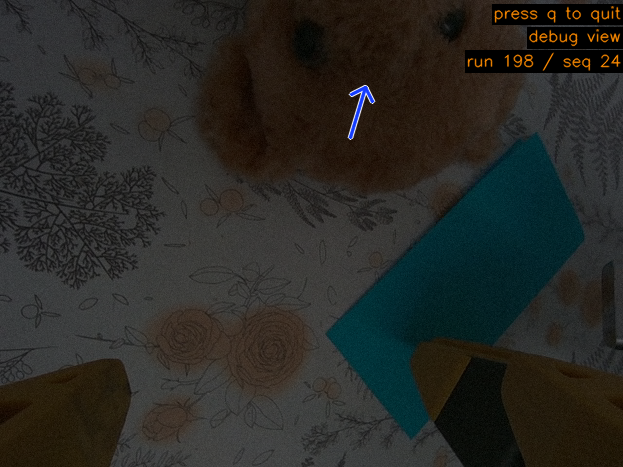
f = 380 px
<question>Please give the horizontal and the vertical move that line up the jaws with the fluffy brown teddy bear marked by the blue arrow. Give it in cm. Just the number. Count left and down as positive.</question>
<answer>-1.7, -6.1</answer>
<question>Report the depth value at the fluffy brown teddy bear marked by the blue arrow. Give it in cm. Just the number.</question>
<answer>12.6</answer>
